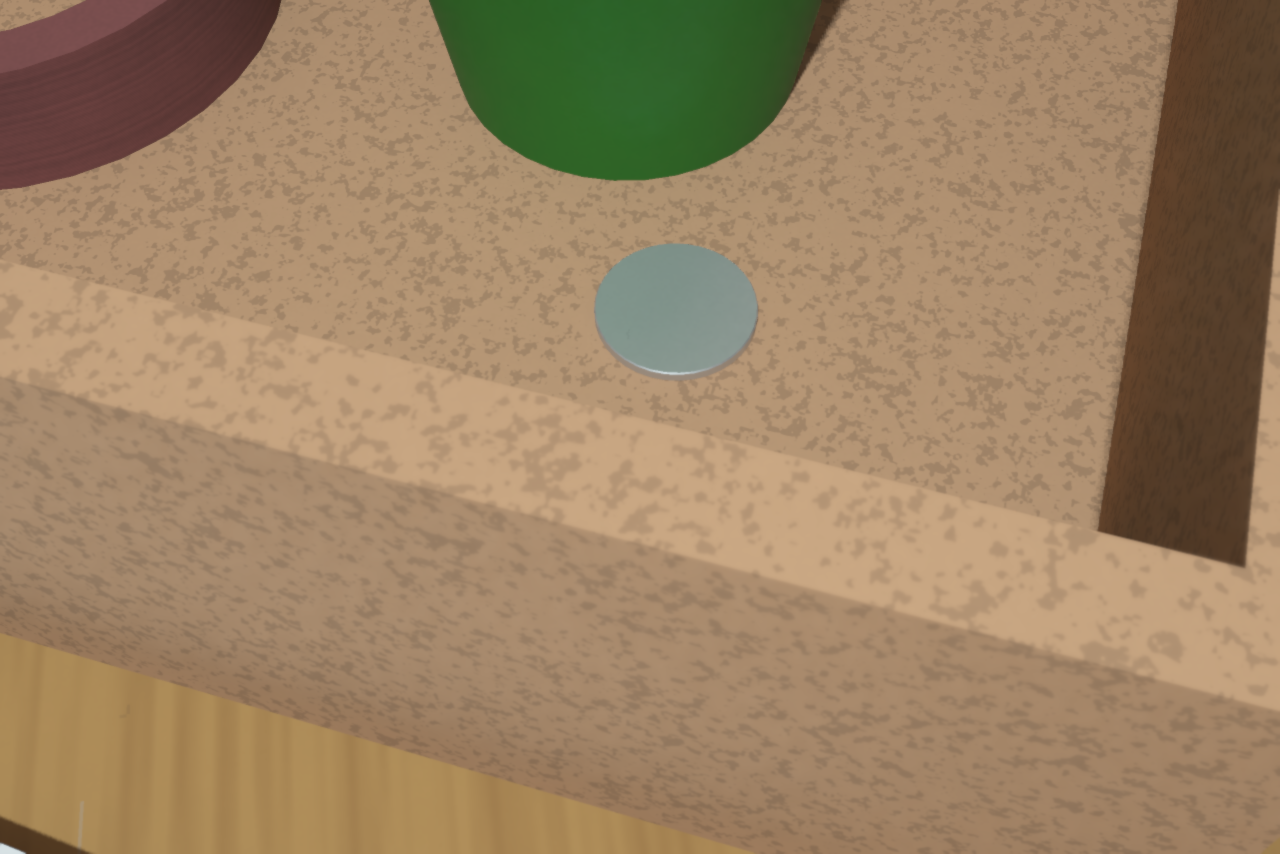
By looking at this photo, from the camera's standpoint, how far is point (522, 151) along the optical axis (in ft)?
0.81

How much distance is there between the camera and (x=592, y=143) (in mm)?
237

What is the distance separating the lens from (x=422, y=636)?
0.529ft

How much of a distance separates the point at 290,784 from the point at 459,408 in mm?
81

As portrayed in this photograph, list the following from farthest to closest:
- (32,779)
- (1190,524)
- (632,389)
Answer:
(632,389) → (32,779) → (1190,524)

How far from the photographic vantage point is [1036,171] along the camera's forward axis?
0.810 feet

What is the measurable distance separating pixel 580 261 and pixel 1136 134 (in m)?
0.10

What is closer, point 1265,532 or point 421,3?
point 1265,532

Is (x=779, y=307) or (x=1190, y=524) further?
(x=779, y=307)

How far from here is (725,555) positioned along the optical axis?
5.04 inches

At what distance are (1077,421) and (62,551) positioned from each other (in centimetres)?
14.0

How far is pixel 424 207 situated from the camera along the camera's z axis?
243mm

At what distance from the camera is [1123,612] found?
0.410ft

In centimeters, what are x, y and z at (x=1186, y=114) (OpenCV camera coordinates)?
(8.2, -4.7, 22.4)

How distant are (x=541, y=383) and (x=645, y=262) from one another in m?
0.03

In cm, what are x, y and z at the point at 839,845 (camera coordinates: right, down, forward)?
(2.4, 5.0, 17.8)

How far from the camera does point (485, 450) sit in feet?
0.44
